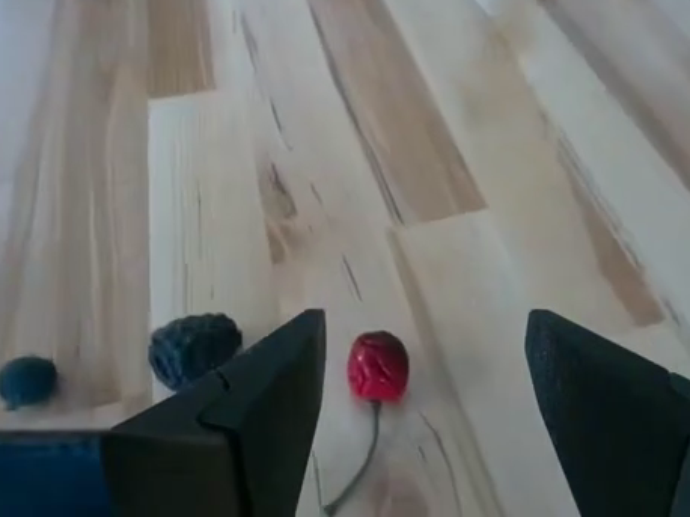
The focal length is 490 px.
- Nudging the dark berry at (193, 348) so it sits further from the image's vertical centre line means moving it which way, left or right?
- Left
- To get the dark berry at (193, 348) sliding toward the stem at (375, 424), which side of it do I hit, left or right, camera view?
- Left
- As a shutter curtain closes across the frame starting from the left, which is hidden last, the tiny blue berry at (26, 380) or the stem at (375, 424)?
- The stem
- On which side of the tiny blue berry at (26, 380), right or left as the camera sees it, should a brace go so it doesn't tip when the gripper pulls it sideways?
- Right
